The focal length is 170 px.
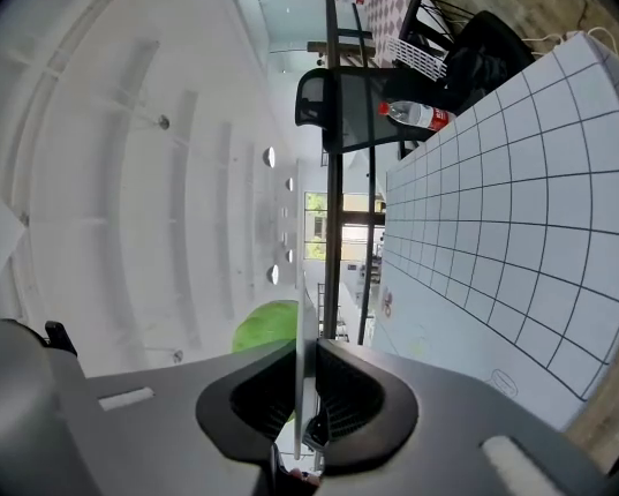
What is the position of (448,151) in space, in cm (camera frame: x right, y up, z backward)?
(34.0, 23.8, -32.7)

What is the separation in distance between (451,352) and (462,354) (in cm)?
3.9

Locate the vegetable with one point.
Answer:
[263,327]

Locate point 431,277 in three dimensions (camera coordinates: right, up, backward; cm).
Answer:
(33.3, -8.0, -41.4)

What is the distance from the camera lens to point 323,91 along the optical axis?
0.656 m

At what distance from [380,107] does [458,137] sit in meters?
0.212

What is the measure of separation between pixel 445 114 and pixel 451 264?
1.331 ft

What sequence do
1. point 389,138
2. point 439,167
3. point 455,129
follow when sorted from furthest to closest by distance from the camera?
point 389,138, point 439,167, point 455,129

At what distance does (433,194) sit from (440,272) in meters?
0.214

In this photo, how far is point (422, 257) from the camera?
0.465 m

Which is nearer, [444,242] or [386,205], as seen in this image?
[444,242]

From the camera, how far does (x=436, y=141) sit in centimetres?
37.0

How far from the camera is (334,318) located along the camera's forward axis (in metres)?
0.930

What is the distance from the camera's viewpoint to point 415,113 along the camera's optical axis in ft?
1.165

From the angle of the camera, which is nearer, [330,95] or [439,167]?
[439,167]

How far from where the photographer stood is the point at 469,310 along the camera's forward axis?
26.6cm

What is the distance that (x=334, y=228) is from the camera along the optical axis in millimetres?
878

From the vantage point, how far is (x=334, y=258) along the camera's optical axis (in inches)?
35.25
